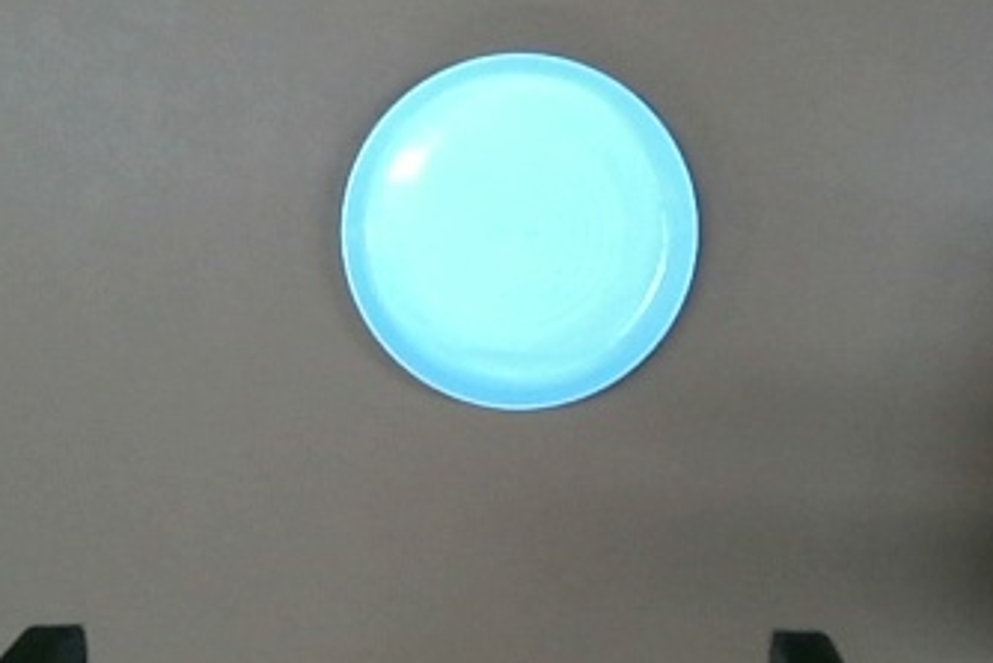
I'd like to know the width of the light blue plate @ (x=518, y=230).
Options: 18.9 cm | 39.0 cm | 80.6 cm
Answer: 18.9 cm
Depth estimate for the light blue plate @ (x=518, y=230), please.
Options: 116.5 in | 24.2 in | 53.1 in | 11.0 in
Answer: 24.2 in
